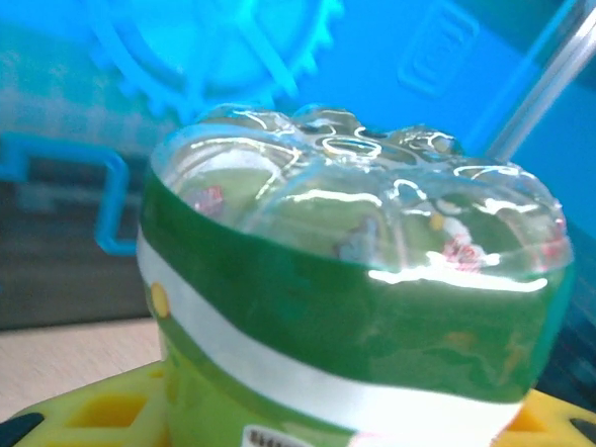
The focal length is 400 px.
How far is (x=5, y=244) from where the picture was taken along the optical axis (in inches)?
17.76

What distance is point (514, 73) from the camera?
688 millimetres

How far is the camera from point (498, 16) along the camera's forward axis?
1.922 feet

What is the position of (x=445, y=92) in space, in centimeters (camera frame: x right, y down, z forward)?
(23.9, -21.2, 63.9)

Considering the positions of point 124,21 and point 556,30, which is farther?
point 556,30

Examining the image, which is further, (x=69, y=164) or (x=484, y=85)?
(x=484, y=85)

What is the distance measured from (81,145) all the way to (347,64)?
0.337m

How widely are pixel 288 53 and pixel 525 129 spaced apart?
51.6cm

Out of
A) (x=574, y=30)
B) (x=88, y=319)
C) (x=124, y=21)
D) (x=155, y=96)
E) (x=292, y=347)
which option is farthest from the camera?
(x=574, y=30)

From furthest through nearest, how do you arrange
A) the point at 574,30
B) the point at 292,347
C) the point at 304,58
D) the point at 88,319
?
the point at 574,30
the point at 88,319
the point at 304,58
the point at 292,347

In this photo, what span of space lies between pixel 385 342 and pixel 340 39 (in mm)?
505

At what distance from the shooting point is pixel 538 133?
73.1 centimetres

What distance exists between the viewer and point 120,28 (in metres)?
0.372

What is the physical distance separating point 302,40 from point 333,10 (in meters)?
0.049

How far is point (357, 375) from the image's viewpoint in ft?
0.158

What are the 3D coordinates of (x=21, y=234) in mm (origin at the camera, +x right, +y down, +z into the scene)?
(-322, 12, 453)

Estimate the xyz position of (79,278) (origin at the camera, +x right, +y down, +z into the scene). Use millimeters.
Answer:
(-297, 75, 530)

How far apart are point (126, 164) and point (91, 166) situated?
0.124ft

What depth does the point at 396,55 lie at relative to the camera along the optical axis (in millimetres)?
545

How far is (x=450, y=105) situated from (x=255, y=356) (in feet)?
2.301

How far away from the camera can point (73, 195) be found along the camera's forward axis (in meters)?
0.454

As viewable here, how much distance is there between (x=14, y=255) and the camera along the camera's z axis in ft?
1.524

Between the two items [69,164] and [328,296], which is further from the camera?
[69,164]
